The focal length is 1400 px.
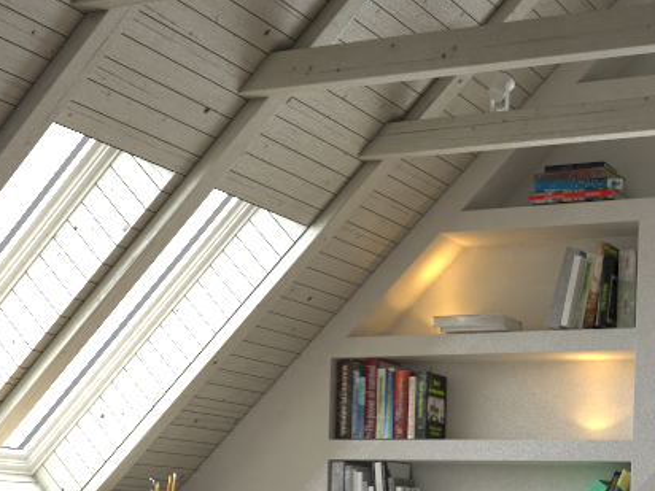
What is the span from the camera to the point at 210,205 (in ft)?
14.1

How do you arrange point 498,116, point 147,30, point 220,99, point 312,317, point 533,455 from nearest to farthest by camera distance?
point 147,30, point 220,99, point 498,116, point 533,455, point 312,317

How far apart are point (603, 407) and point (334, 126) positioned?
4.04 ft

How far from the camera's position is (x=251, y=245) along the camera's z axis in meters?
4.27

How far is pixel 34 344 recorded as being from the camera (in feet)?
12.4

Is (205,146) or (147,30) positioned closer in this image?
(147,30)

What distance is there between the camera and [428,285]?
15.5ft

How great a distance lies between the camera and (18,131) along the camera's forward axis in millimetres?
3157

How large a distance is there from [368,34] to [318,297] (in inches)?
40.8

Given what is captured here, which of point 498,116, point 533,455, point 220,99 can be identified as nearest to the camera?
point 220,99

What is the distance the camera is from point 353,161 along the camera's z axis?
4098mm

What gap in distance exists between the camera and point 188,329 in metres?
4.34

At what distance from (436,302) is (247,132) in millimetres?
1285

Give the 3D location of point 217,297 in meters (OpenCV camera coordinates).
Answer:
(-0.33, 0.16, 4.30)

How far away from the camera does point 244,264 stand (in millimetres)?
4270

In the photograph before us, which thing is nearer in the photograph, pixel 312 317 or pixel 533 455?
pixel 533 455

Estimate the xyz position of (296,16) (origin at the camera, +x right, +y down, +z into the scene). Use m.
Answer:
(-0.07, -0.52, 3.53)

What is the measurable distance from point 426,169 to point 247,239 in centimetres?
58

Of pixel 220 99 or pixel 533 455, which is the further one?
pixel 533 455

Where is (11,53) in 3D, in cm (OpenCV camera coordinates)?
(-63, -37, 306)

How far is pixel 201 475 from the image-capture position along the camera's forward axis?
4.80m

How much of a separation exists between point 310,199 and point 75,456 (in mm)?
1142

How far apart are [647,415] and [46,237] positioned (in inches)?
68.8
